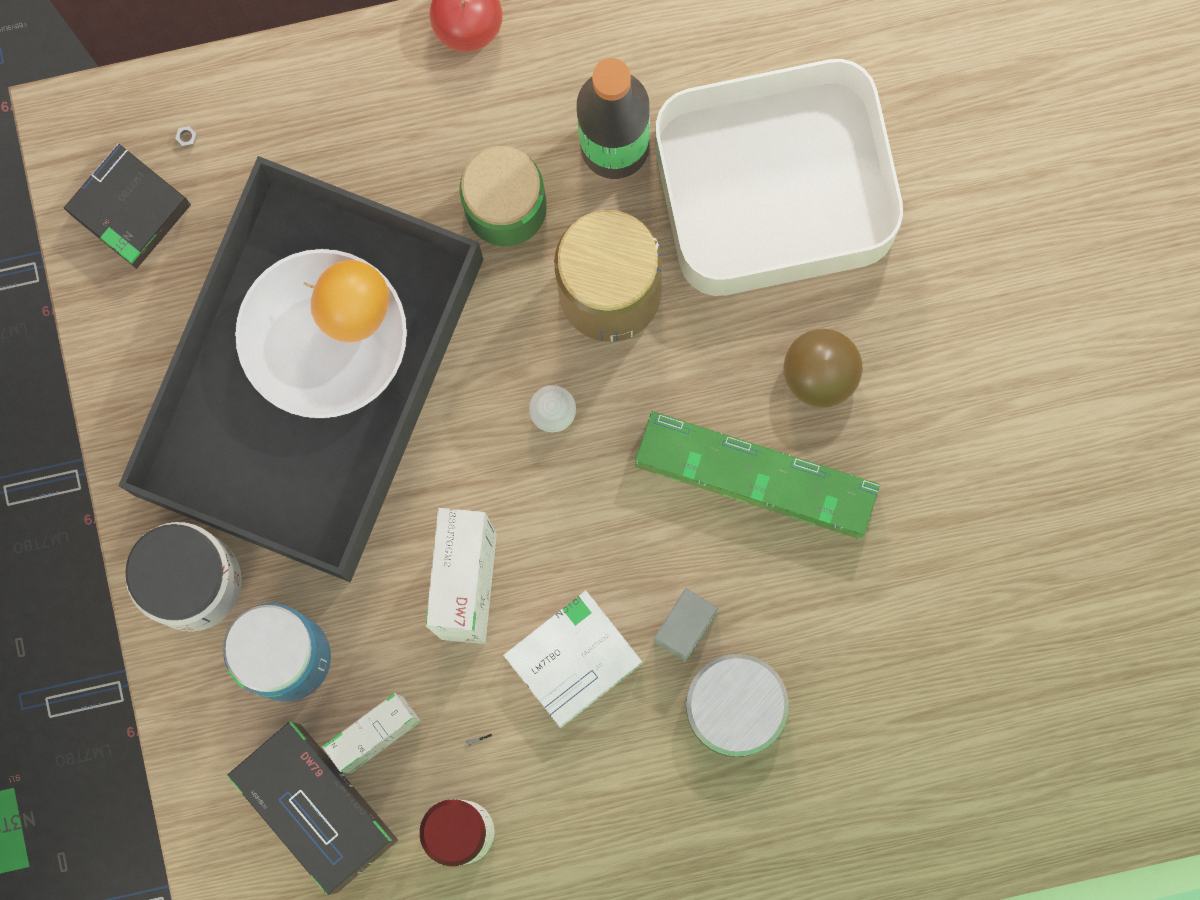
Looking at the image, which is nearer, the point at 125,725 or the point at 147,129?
the point at 147,129

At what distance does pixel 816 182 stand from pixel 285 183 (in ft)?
1.496

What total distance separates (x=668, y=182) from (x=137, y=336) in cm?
47.6

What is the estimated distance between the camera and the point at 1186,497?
243.6 centimetres

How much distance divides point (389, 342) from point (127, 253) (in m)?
0.236

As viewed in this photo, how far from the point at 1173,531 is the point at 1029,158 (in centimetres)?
34.3

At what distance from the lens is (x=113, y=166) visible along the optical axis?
8.065ft

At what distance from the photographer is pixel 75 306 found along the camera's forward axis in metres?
2.473

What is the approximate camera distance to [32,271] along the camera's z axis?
325.3cm

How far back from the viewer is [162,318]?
2471 millimetres

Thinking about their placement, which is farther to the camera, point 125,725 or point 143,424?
point 125,725

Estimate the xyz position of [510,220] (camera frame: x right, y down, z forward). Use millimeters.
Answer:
(-74, -190, 2381)

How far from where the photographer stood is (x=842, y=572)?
243.3 cm

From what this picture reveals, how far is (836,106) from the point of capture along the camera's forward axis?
248.1 centimetres

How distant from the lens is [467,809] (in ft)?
7.479

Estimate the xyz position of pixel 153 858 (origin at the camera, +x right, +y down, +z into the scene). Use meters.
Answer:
(-0.492, 0.450, 3.166)

